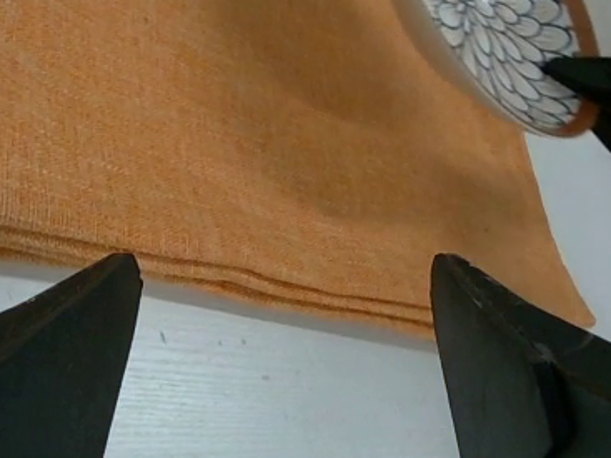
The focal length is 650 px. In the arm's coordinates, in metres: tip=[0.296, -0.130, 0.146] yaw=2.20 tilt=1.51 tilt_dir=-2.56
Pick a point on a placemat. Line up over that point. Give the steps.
Placemat: pixel (183, 80)
Going straight down, the gripper lands at: (54, 411)
Gap right in the picture ≈ 0.024 m
Gap up in the picture ≈ 0.174 m
Picture right, in the arm's axes = (cos(yaw), sin(yaw)) = (cos(2.20), sin(2.20)) = (-0.589, 0.808)
Picture up, in the arm's axes = (-sin(yaw), cos(yaw)) = (-0.808, -0.589)
Move = gap right * picture right + gap up * picture up = 0.024 * (-0.589, 0.808) + 0.174 * (-0.808, -0.589) = (-0.155, -0.083) m
Goal = tip + move = (0.296, -0.130) + (-0.155, -0.083) = (0.141, -0.213) m
Length of the move = sqrt((-0.155)^2 + (-0.083)^2) = 0.176 m
Already lined up (within 0.02 m)? 0.176 >= 0.02, so no
